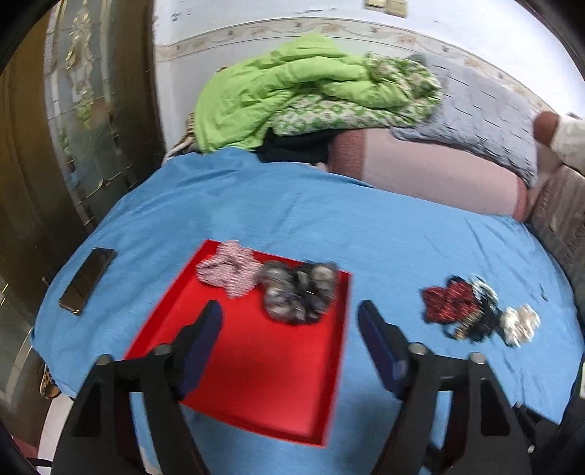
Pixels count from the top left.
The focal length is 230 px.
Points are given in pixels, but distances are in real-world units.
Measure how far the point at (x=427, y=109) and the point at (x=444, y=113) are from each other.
6.1 cm

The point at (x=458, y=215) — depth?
52.4 cm

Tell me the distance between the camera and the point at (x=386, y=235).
43.9 cm

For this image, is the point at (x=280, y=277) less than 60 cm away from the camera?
Yes

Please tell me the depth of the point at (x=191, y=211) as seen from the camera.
45.6 cm

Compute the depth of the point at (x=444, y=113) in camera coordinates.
47.3 cm

